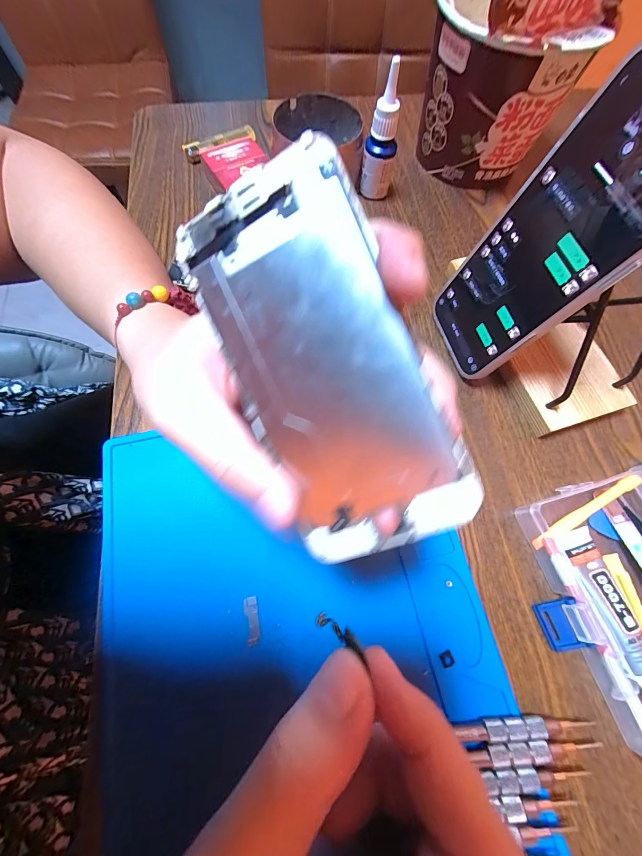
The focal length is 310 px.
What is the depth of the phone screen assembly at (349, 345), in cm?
10.8
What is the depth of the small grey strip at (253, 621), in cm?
18.8
